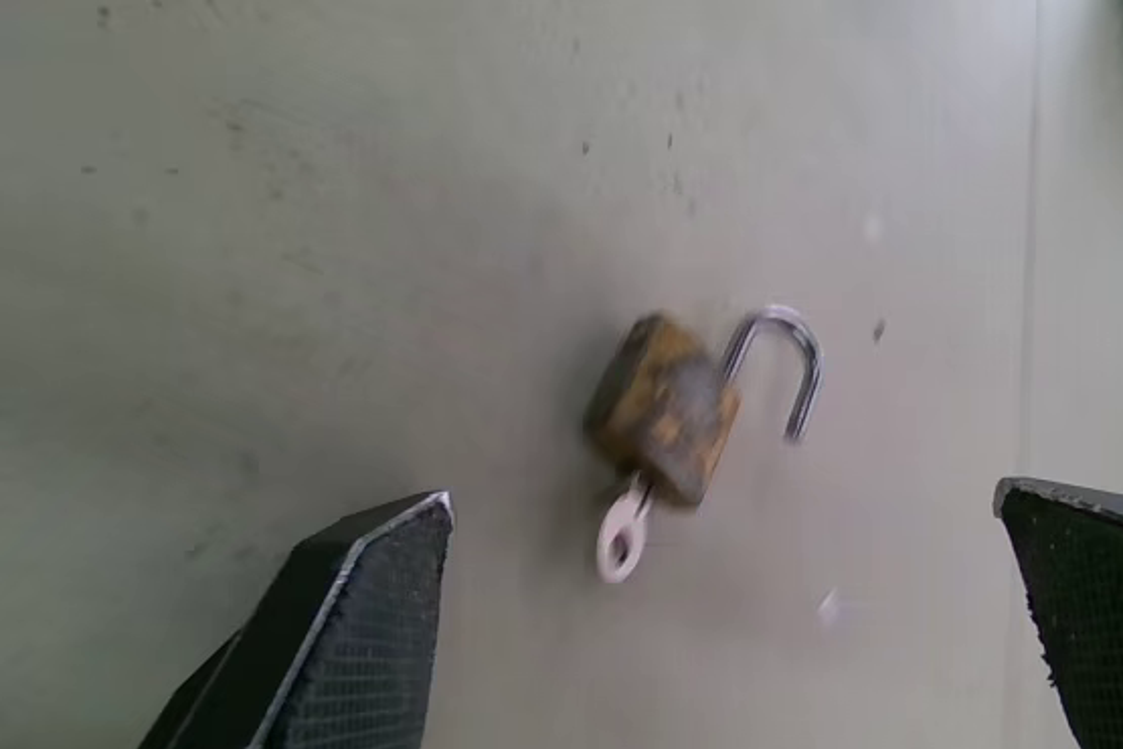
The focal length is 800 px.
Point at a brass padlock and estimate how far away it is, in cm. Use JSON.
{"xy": [662, 409], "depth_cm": 12.0}
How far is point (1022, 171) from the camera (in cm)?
27.1
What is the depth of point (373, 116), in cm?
10.5
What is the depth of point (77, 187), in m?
0.081
